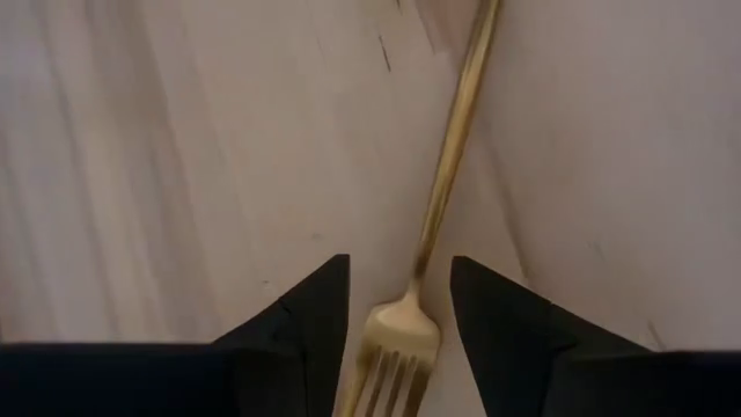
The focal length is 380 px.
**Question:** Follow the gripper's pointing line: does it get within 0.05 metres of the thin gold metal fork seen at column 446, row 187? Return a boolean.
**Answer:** True

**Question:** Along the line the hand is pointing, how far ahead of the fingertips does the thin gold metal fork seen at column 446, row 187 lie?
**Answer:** 2.9 centimetres.

